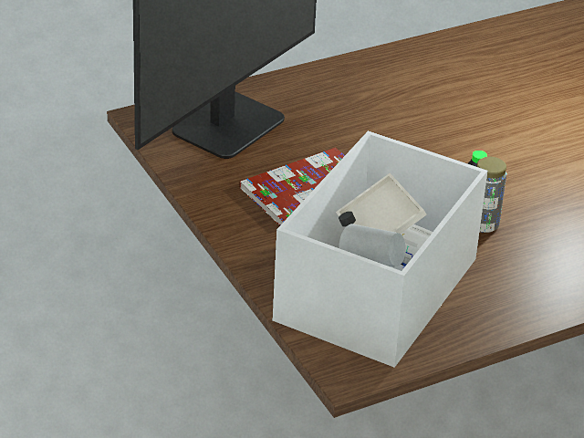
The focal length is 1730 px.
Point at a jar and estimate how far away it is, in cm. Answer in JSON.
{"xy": [493, 192], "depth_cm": 350.9}
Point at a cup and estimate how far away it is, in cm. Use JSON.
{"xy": [373, 245], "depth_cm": 314.8}
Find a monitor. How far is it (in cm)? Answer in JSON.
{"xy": [208, 67], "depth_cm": 367.8}
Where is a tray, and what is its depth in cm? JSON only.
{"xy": [385, 207], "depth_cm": 332.4}
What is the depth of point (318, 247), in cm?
316.5
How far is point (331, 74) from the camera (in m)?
4.039
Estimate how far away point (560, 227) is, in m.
3.602
